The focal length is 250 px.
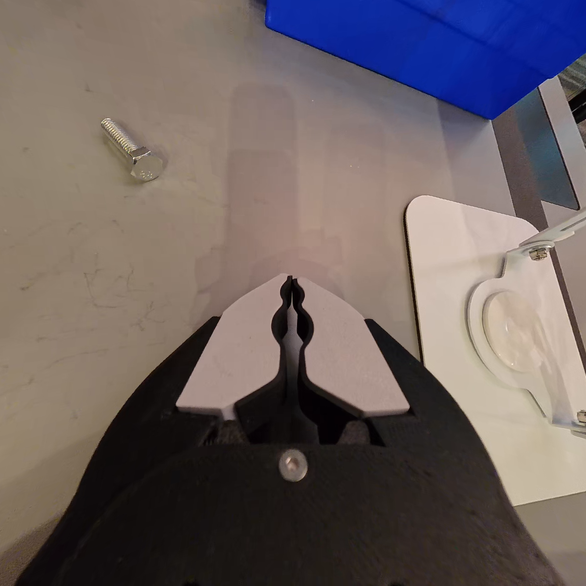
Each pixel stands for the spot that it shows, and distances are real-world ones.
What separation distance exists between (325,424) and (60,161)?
18.8cm

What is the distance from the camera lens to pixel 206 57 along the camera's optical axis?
0.604 ft

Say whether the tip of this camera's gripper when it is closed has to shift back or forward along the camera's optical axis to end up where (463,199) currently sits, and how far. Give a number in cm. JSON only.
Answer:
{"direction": "forward", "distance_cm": 8.6}

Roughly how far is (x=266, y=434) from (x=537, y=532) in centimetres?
19.7

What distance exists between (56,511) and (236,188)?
180mm

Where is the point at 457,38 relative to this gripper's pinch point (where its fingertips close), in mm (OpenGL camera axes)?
(139, 208, -64)

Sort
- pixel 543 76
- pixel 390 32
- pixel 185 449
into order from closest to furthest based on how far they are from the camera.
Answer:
pixel 185 449, pixel 390 32, pixel 543 76

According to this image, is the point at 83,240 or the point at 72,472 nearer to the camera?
the point at 72,472

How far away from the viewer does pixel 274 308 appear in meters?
0.10

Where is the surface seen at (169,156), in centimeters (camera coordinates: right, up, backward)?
(-7.8, 8.6, -15.5)

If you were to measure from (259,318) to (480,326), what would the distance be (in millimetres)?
179

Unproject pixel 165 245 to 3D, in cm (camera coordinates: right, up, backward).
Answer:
(-7.3, 2.7, -14.0)

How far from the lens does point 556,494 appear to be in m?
0.17

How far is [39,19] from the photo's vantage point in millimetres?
152

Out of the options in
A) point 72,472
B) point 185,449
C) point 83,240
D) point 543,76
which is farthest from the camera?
point 543,76

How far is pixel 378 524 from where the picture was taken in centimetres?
4.3

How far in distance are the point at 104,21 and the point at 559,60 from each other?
36.9cm

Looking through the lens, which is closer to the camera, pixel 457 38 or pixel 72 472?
pixel 72 472

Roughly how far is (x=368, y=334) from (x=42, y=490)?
5.73 inches

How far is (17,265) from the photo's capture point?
117 millimetres

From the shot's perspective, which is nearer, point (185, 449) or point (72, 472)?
point (185, 449)

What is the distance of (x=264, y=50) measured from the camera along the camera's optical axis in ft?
0.67

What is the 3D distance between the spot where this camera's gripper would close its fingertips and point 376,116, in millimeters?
190

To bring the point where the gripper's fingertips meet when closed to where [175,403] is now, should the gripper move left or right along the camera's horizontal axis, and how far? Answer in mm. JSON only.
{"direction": "left", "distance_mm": 32}

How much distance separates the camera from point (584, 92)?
0.95 m

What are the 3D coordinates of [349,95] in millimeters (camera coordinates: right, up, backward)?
(50, 177, -221)

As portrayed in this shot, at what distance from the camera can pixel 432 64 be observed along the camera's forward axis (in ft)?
0.75
